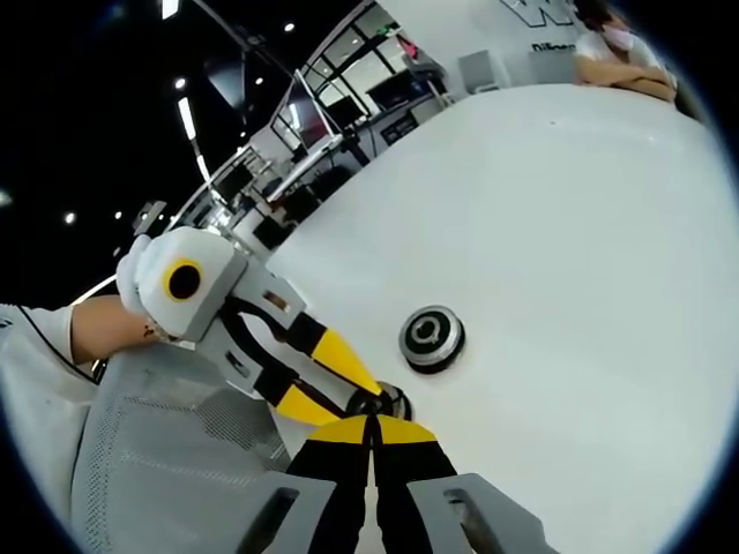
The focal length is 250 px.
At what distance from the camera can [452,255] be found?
0.210 metres

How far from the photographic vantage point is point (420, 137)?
0.551m

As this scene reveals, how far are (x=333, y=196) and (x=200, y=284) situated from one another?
512 millimetres

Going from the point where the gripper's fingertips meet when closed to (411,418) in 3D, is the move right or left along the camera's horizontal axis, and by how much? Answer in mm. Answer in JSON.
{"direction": "right", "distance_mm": 20}

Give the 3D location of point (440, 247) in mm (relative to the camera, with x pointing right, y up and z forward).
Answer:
(65, 45, 226)

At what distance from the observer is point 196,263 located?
0.122m

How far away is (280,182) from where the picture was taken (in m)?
0.762

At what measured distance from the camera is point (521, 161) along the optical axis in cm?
24.3

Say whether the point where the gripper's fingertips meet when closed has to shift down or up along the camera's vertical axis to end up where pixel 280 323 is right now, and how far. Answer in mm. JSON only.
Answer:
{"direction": "up", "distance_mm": 43}

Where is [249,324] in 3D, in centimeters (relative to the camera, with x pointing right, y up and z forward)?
(-20.3, -5.1, 36.8)

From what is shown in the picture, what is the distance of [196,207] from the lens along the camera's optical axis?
3766mm

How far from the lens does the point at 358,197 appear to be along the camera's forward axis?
0.458 meters

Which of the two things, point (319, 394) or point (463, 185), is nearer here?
point (319, 394)

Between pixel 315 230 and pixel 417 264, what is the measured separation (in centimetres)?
30.8

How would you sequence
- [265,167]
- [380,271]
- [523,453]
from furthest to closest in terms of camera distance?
[265,167]
[380,271]
[523,453]

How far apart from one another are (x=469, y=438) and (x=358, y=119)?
298.5 cm

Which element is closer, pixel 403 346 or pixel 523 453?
pixel 523 453

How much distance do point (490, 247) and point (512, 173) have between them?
138 mm

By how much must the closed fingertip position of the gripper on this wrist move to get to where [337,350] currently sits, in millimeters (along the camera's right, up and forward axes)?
(-24, 29, 15)

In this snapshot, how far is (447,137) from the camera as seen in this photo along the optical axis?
1.467 ft

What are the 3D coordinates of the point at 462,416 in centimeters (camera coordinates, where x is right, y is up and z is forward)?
(5.1, -7.0, 12.1)

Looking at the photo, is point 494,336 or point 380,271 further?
point 380,271

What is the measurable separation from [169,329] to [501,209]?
0.298m

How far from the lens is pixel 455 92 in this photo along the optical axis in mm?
1343

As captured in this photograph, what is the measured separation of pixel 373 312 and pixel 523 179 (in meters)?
0.227

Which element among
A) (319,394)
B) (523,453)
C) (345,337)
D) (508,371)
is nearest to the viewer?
(523,453)

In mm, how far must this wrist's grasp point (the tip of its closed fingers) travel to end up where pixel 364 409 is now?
17
